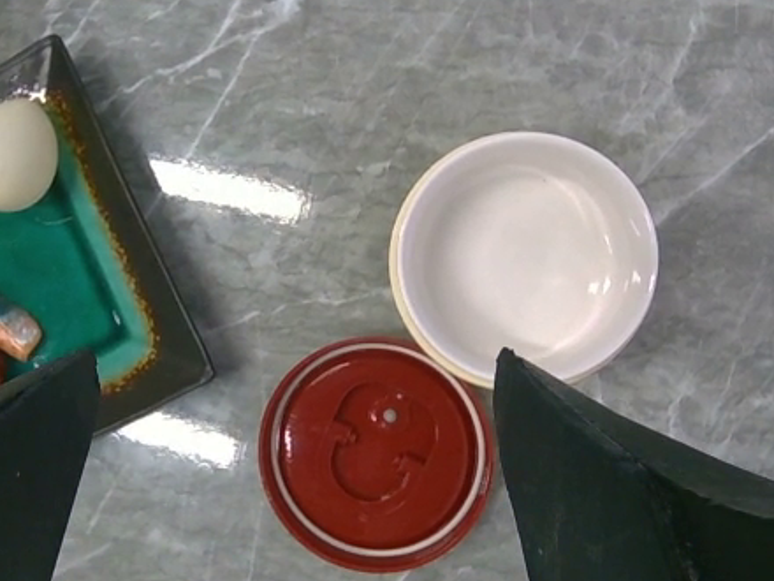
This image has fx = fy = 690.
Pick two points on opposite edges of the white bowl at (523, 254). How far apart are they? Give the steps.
True size: about 11.4 cm
Edges: (389, 261), (658, 261)
Apparent size = 658 - 389 = 269 px
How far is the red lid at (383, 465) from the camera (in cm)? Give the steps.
True size: about 11.9 cm
Edges: (280, 384), (468, 532)
Apparent size = sqrt((468 - 280)^2 + (532 - 384)^2) = 239 px
Distance from the camera = focal length * true size / apparent size = 690 * 11.9 / 239 = 34.4 cm
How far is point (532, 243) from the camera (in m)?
0.334
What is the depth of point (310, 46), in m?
0.374
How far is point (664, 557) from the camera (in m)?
0.075
